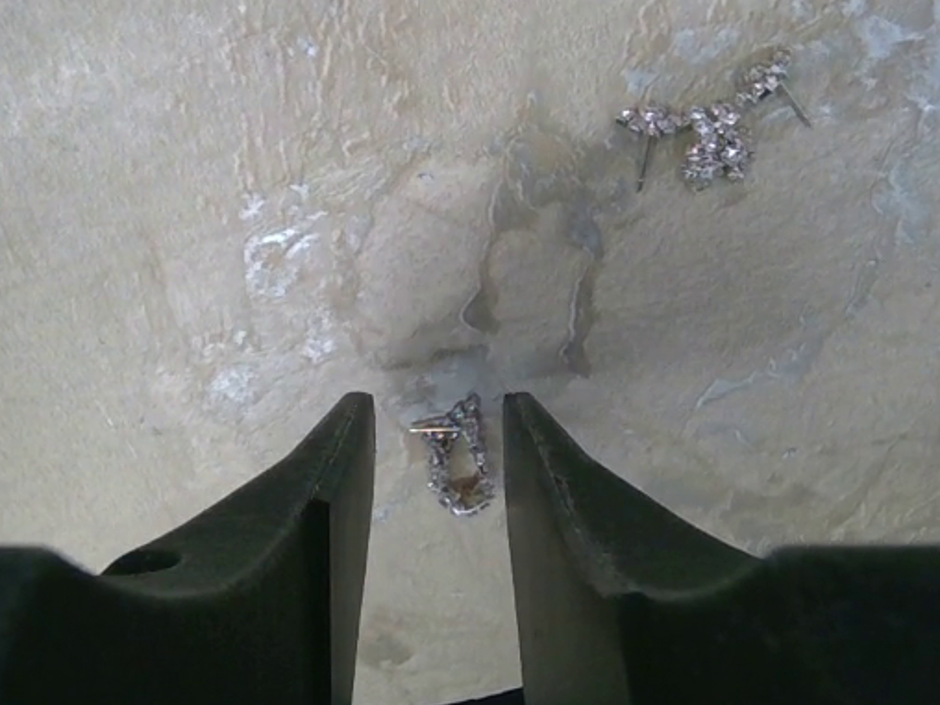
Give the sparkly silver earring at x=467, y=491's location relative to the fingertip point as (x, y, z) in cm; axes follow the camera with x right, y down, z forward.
(0.6, 2.0, 2.5)
